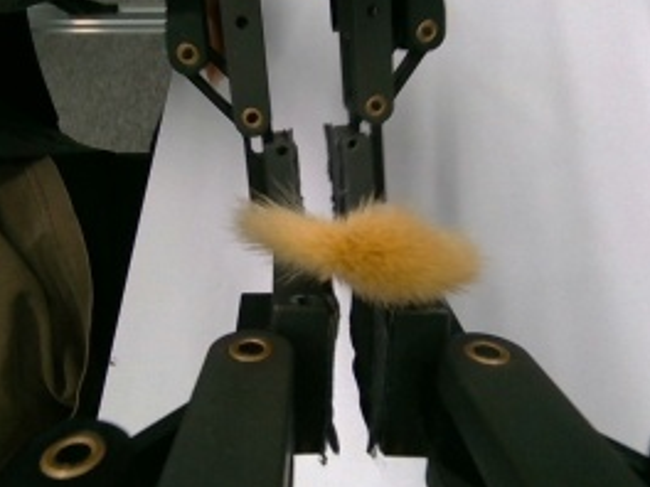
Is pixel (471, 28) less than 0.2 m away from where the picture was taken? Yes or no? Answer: no
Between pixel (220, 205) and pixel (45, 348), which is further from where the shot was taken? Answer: pixel (45, 348)
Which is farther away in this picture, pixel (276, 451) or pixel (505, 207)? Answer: pixel (505, 207)
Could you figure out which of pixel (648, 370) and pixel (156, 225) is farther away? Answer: pixel (156, 225)
